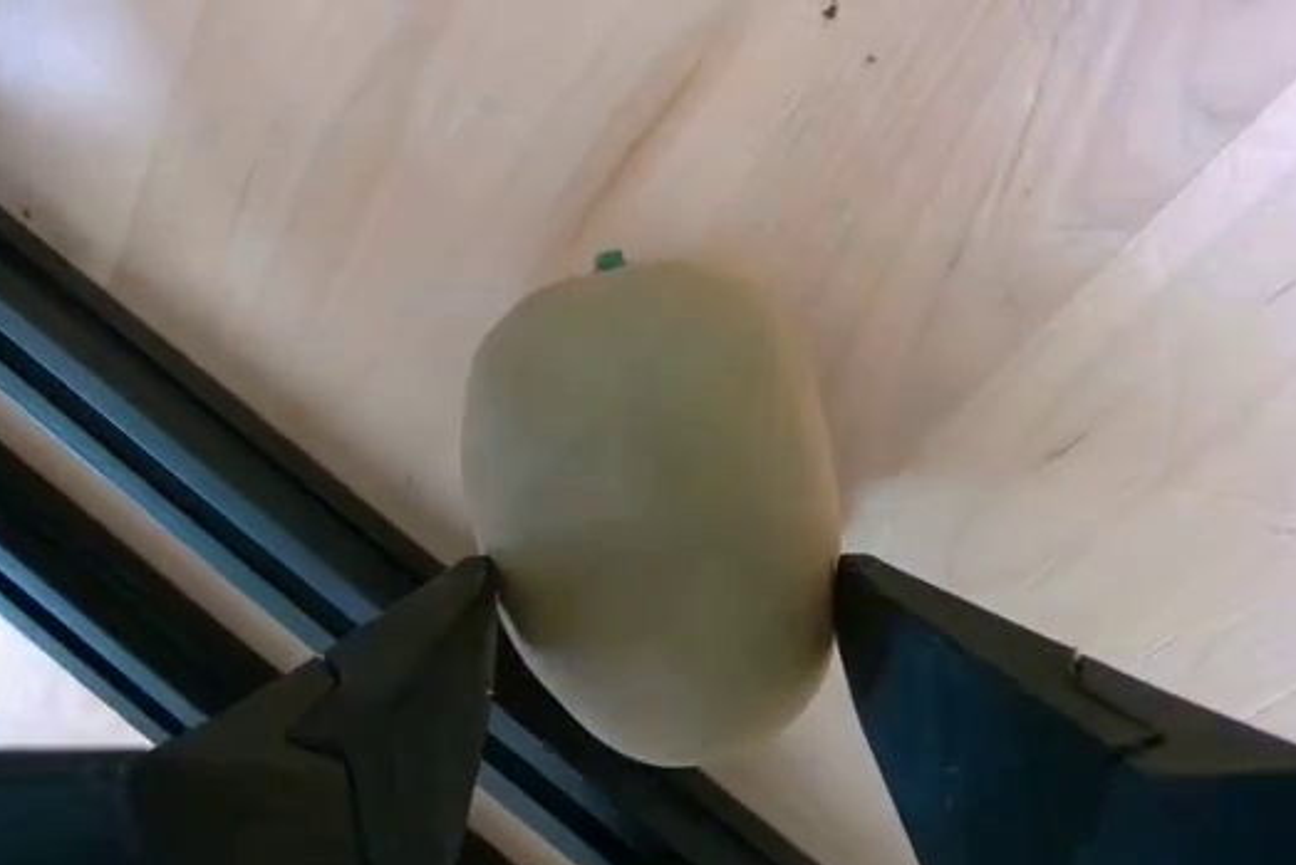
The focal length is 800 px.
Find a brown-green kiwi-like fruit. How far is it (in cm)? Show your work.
Pixel: (657, 472)
Edge pixels: (614, 266), (697, 764)
Size in the image = sqrt((697 - 614)**2 + (764 - 266)**2) = 505 px
Real size ~ 6.7 cm
Distance = focal length * real size / size in the image = 800 * 6.7 / 505 = 10.6 cm
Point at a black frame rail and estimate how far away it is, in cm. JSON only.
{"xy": [127, 452], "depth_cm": 15.5}
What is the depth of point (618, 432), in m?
0.10
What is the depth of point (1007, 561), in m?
0.12
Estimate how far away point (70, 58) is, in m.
0.15
